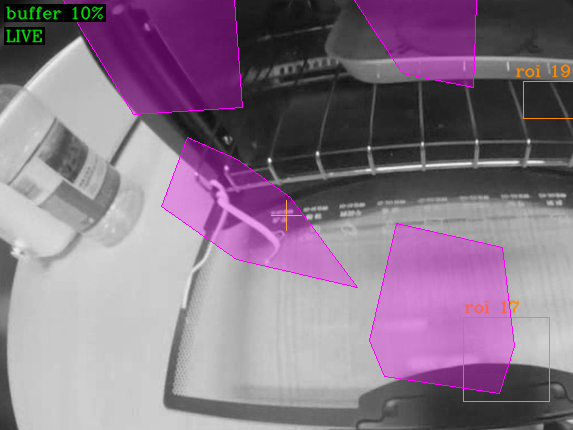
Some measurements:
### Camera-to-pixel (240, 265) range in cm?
23.8 cm

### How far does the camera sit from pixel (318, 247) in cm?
21.9 cm

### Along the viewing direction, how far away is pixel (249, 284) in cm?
22.7 cm

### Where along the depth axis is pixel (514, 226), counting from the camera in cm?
17.5 cm

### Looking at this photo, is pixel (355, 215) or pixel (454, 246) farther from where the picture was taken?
pixel (355, 215)

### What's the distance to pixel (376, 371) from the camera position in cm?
16.4 cm

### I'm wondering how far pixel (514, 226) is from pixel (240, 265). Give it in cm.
17.3 cm

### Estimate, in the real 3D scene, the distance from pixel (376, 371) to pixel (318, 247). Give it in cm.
8.9 cm

